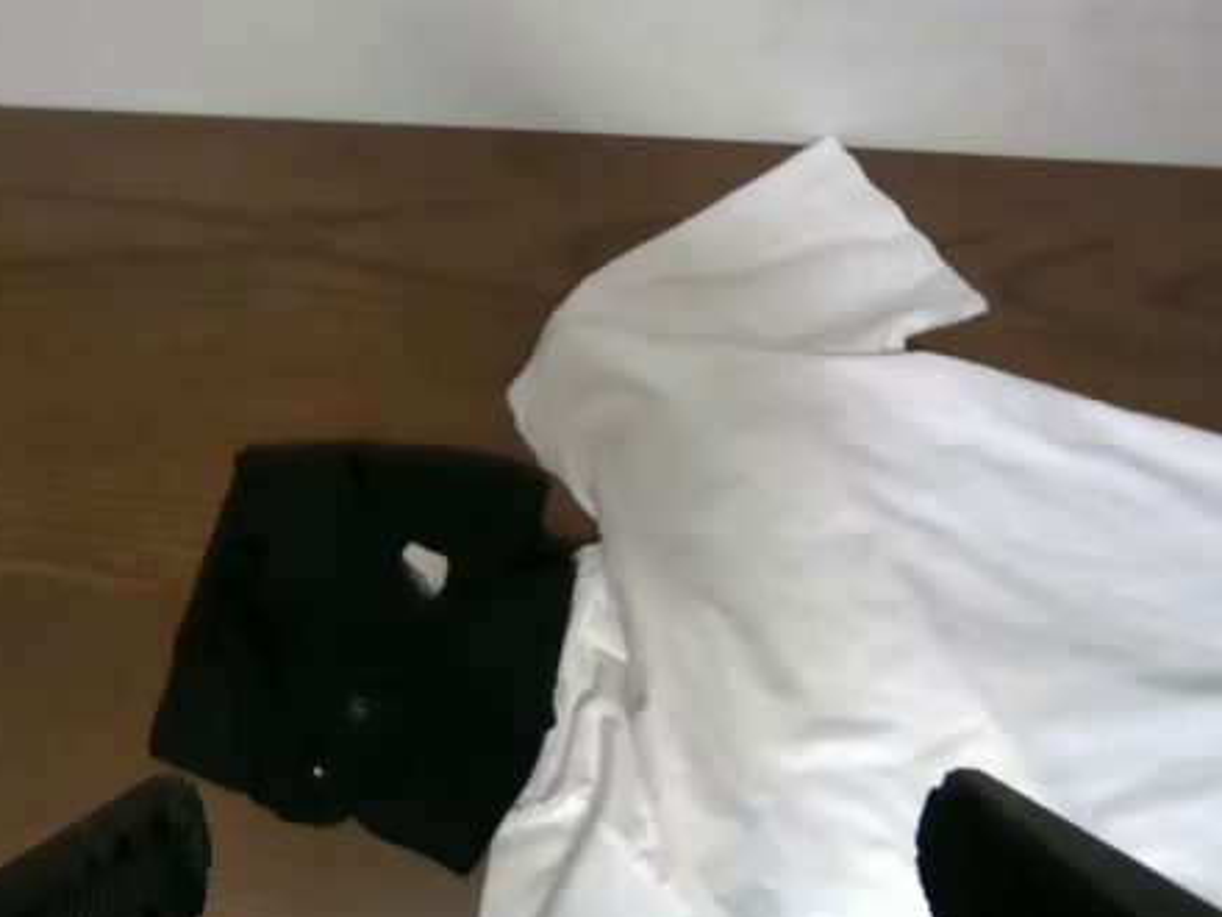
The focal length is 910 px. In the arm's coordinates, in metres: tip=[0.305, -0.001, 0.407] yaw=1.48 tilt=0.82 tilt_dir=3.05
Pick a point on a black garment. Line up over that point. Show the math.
Black garment: at (356, 698)
Spot straight below the gripper: (559, 843)
Error right in the image ~ -0.105 m
Error up in the image ~ 0.068 m
Image right, in the arm's axes = (cos(yaw), sin(yaw)) = (cos(1.48), sin(1.48)) = (0.091, 0.996)
Image up, in the arm's axes = (-sin(yaw), cos(yaw)) = (-0.996, 0.091)
Move = error right * image right + error up * image up = -0.105 * (0.091, 0.996) + 0.068 * (-0.996, 0.091) = (-0.077, -0.098) m
Target = tip + move = (0.305, -0.001) + (-0.077, -0.098) = (0.228, -0.099) m
Length of the move = sqrt((-0.077)**2 + (-0.098)**2) = 0.125 m
Lined up before the move (within 0.02 m)? 0.125 >= 0.02, so no
